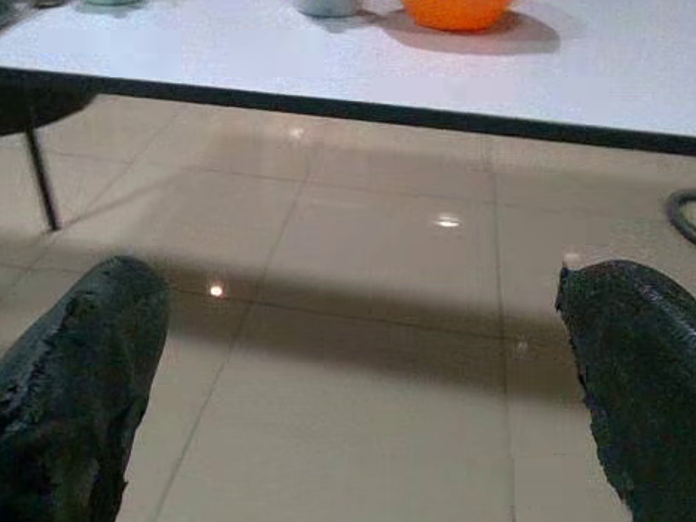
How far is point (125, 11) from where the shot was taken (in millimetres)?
651

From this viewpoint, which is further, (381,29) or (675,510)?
(381,29)

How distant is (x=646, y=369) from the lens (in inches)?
3.09

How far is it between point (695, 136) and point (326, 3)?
391mm

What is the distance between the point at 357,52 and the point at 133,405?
536mm

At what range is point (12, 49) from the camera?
1.773 ft

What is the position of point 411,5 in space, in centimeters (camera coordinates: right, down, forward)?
(6.7, -27.2, 62.8)

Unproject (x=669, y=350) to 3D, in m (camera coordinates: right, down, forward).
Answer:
(0.039, 0.011, 0.075)

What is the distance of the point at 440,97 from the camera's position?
0.491 metres

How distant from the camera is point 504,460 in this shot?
0.975 m

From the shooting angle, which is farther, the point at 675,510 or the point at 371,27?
the point at 371,27

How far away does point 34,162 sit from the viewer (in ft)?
4.282

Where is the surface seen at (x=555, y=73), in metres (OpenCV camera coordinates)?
(0.188, -0.171, 0.545)

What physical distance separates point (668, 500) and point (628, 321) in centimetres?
2.2

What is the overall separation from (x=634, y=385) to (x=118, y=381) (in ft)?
0.222

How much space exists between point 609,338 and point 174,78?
478 mm

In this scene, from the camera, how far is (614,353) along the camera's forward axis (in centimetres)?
8.6

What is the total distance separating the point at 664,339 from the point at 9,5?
0.777 meters

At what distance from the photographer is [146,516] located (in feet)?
2.898

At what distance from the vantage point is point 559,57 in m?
0.580
